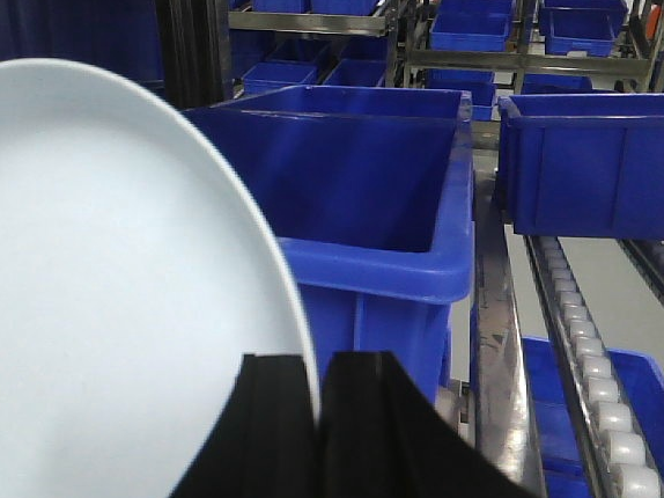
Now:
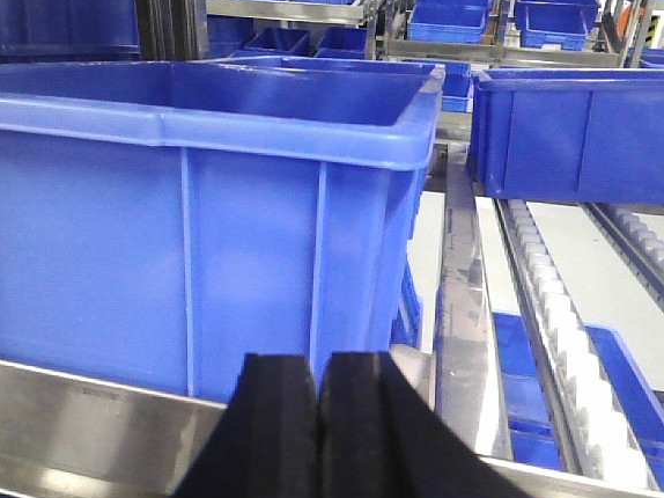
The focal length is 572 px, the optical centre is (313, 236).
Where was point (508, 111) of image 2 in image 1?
[538, 148]
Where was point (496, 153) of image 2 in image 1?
[526, 190]
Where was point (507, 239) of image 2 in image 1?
[539, 284]
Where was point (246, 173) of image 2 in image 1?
hidden
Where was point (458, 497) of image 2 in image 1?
on the gripper
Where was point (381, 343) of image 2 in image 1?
hidden
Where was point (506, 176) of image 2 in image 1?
[537, 214]
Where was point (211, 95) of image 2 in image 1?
[236, 141]
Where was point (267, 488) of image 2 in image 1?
on the gripper
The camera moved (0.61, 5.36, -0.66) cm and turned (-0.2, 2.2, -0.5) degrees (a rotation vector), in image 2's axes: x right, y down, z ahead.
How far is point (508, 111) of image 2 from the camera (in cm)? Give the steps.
In image 1: (538, 148)
Lens distortion: small
Corrected for the turn = (538, 148) rotated by (0.2, -2.2, 0.5) degrees = (514, 149)
Parallax in y = 149 - 111 = 38 px
Pixels from centre = 149 - 236 = -87 px
Depth = (focal length * move down - pixels from centre * move ahead) / parallax = (572 * 5.36 - (-87) * (-0.66)) / 38 = (3065.92 - 57.42) / 38 = 3008.5 / 38 = 79.2 cm
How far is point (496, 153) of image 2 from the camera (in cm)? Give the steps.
In image 1: (526, 190)
Lens distortion: small
Corrected for the turn = (526, 190) rotated by (0.2, -2.2, 0.5) degrees = (502, 190)
Parallax in y = 190 - 153 = 37 px
Pixels from centre = 190 - 236 = -46 px
Depth = (focal length * move down - pixels from centre * move ahead) / parallax = (572 * 5.36 - (-46) * (-0.66)) / 37 = (3065.92 - 30.36) / 37 = 3035.56 / 37 = 82.0 cm
